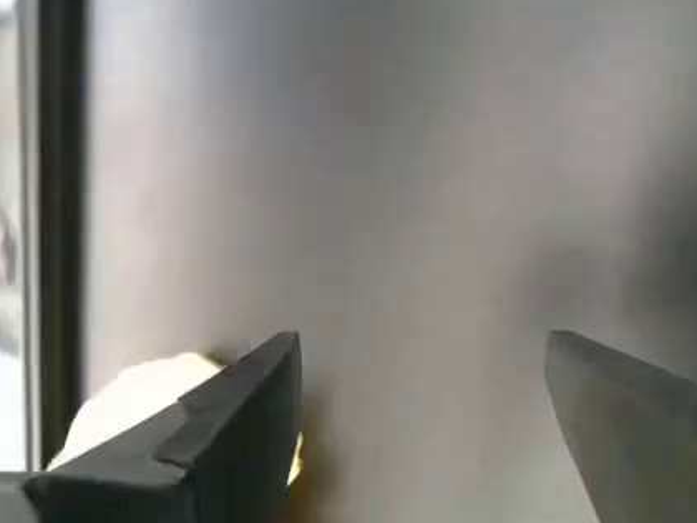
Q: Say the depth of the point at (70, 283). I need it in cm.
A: Along the camera's viewing axis, the point at (70, 283) is 31.6 centimetres out.
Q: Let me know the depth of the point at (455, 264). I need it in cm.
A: The range from the camera to the point at (455, 264) is 19.6 centimetres.
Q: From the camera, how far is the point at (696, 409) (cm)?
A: In camera coordinates, the point at (696, 409) has a depth of 6.8 centimetres.
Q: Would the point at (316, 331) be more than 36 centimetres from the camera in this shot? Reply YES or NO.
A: NO
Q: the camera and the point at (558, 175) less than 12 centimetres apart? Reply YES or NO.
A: NO
